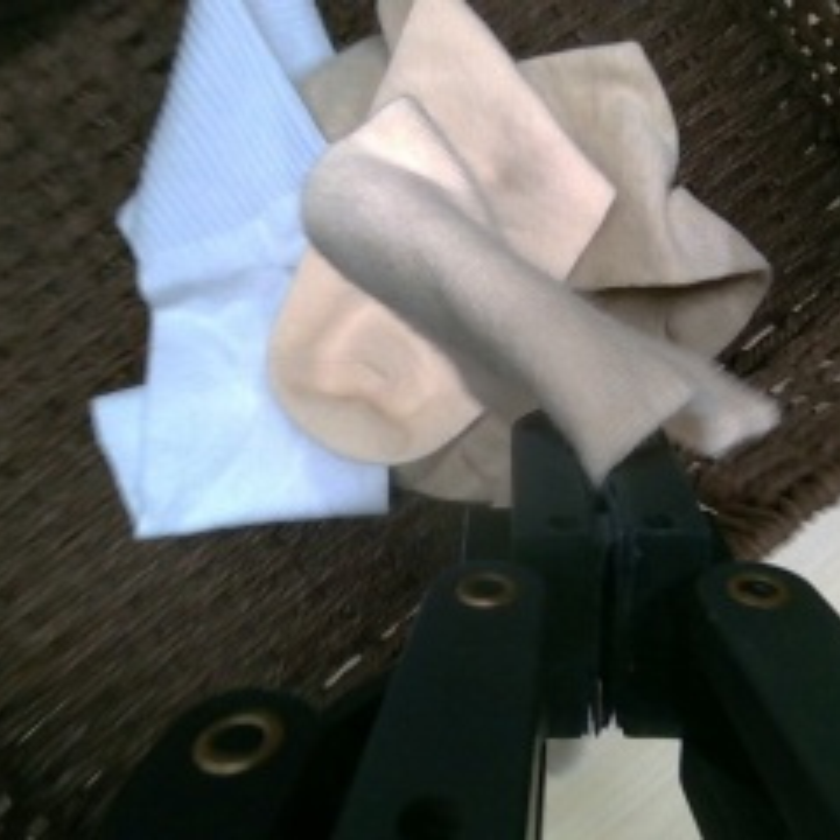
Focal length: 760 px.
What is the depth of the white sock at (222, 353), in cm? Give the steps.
Physical size ~ 13.6 cm
Opposite edges: (171, 85), (254, 521)
Size in the image = sqrt((254 - 171)**2 + (521 - 85)**2) = 444 px
Distance = focal length * physical size / size in the image = 760 * 13.6 / 444 = 23.3 cm
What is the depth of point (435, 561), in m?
0.273
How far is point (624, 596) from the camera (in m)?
0.083
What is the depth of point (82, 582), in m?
0.250
